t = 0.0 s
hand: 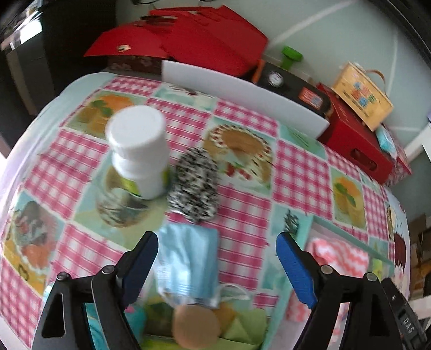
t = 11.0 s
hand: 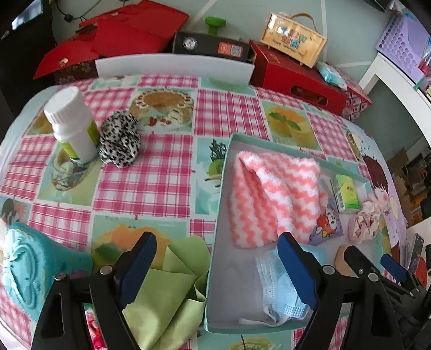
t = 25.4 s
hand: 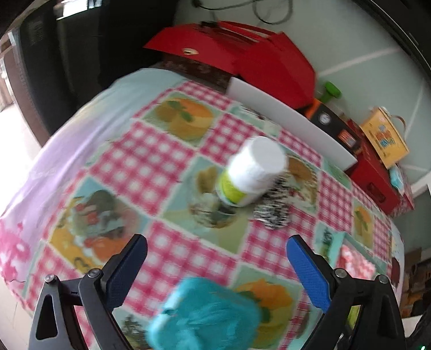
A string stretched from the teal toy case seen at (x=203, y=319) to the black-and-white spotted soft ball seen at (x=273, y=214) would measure 6.9 inches.
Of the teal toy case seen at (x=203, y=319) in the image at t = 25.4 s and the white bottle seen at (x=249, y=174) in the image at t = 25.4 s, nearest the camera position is the teal toy case.
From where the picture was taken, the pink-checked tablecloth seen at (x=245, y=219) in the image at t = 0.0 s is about 8.4 inches away.
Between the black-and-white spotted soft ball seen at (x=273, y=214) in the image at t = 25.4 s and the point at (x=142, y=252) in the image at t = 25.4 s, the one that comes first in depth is the point at (x=142, y=252) in the image at t = 25.4 s.
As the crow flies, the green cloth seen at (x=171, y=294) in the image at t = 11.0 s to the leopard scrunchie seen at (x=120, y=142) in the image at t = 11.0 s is 7.3 inches.
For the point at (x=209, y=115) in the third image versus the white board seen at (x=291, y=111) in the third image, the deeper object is the white board seen at (x=291, y=111) in the third image.
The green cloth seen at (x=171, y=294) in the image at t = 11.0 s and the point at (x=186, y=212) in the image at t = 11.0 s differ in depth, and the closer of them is the green cloth seen at (x=171, y=294) in the image at t = 11.0 s.
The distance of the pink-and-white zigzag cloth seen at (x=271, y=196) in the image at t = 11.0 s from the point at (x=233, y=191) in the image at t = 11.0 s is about 1.7 inches.
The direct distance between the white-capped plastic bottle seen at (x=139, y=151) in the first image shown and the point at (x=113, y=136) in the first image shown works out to 1.0 inches.
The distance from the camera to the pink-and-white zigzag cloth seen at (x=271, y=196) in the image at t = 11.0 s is 7.1 inches.
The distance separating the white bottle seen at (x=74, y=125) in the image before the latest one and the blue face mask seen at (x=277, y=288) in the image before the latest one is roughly 11.1 inches.
